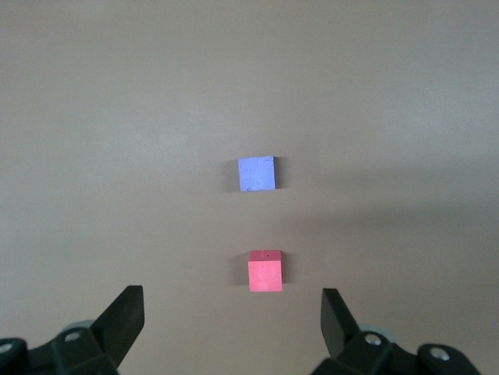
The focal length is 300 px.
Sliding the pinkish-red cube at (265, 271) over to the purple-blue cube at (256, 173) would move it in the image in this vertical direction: up.
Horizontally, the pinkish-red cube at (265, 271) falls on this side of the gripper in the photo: right
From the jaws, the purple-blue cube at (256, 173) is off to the right as seen in the photo.
